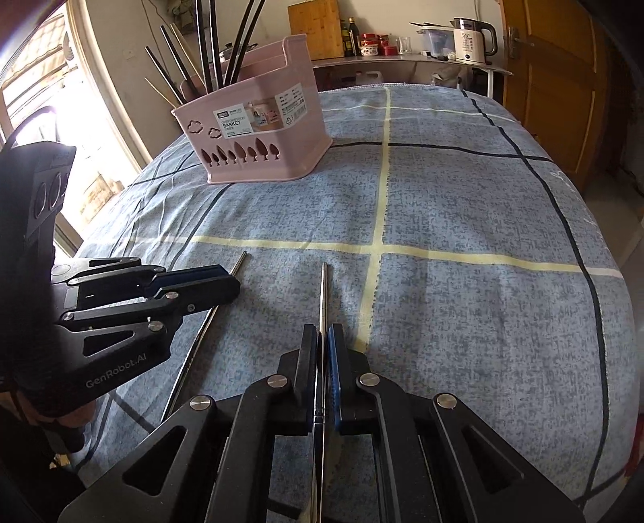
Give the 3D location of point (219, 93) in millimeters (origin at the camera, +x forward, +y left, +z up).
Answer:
(167, 90, 159)

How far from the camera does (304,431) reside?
2.63 inches

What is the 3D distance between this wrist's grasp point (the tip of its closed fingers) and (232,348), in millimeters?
53

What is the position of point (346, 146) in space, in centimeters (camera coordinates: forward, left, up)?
(25.0, -2.9, 13.7)

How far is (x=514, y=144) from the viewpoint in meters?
0.201

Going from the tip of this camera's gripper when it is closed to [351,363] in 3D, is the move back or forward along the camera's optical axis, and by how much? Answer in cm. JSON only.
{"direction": "back", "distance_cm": 3.8}

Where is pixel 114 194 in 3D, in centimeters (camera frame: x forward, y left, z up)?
(271.7, 319.0, 116.8)

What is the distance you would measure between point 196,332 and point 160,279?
4.3cm

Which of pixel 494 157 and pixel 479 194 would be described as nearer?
pixel 479 194

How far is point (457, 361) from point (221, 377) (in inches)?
4.95

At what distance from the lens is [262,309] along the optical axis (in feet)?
0.477

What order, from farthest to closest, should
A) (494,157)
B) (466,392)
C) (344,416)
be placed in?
1. (494,157)
2. (466,392)
3. (344,416)

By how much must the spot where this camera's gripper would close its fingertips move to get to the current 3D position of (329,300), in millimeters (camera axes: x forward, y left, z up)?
(9, -4, 19)

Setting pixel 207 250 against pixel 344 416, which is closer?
pixel 344 416

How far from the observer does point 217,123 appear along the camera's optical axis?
200mm

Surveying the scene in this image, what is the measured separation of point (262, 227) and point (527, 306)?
0.194 meters

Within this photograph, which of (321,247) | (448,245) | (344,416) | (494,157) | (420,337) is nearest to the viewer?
(344,416)

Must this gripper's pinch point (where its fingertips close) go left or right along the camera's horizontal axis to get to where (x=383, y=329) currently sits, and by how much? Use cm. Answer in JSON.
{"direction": "right", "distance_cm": 3.1}

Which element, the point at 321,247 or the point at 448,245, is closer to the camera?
the point at 448,245

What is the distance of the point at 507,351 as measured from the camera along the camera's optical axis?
0.095 metres

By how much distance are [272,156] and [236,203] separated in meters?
0.057

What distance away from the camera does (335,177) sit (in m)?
0.209

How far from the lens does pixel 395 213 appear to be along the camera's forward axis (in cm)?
16.9

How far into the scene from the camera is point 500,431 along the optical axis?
0.073 m

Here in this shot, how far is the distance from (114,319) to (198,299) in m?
0.052

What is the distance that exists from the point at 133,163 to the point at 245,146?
56.41 inches

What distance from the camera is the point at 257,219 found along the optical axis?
0.657ft
